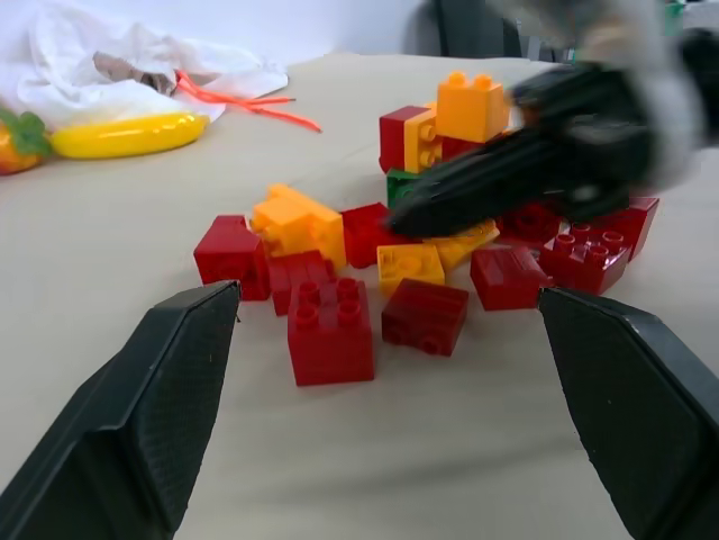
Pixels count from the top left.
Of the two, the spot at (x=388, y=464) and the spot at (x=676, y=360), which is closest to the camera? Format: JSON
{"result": "spot at (x=676, y=360)"}

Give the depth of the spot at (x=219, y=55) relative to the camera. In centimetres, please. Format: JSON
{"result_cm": 61.0}

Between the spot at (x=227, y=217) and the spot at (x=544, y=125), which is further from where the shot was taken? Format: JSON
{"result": "spot at (x=227, y=217)"}

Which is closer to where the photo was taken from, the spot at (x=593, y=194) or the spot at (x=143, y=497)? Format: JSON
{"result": "spot at (x=143, y=497)"}

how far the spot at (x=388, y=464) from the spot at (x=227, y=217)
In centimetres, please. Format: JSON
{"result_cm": 15.6}

